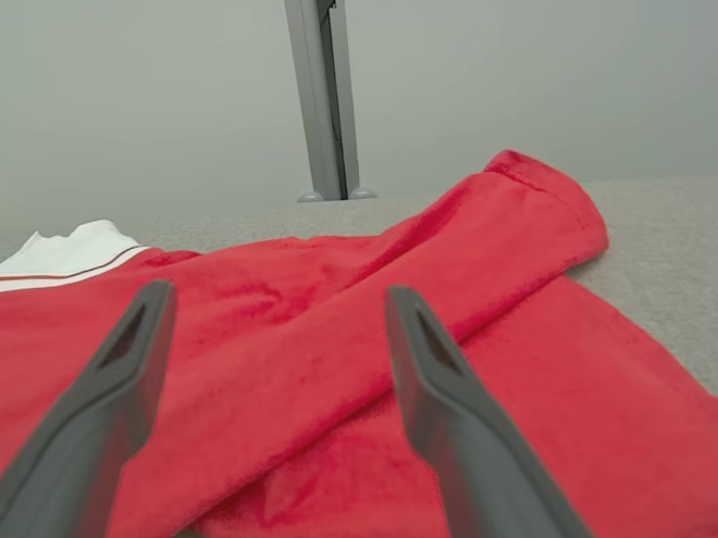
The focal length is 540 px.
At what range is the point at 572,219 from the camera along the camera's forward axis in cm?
30.7

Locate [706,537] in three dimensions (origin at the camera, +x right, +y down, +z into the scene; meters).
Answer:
(0.103, 0.080, 0.167)

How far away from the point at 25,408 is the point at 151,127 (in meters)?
0.550

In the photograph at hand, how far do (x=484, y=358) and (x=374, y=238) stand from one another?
0.403ft

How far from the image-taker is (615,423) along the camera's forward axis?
0.201 m

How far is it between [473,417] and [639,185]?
37.4 cm

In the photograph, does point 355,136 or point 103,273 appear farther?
point 355,136

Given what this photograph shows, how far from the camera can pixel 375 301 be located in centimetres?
24.1

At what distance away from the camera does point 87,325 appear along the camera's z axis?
275 mm

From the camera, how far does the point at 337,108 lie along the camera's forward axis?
67.9 centimetres

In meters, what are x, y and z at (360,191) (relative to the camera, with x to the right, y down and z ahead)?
(0.000, -0.104, 0.720)

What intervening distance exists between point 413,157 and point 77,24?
0.451 metres

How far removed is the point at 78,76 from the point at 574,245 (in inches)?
25.17

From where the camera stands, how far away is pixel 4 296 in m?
0.289

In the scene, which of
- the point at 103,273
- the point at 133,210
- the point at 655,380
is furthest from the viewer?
the point at 133,210

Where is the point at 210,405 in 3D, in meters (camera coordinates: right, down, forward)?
(-0.056, 0.052, 0.195)

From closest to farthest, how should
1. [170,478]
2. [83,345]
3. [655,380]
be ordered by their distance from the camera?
[170,478] < [655,380] < [83,345]

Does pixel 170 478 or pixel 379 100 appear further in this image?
pixel 379 100

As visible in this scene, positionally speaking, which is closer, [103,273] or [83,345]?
[83,345]

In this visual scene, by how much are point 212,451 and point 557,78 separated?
59.2 centimetres

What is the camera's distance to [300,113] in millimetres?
665

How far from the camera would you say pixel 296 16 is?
60.4cm

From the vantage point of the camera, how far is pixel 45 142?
69.8 centimetres
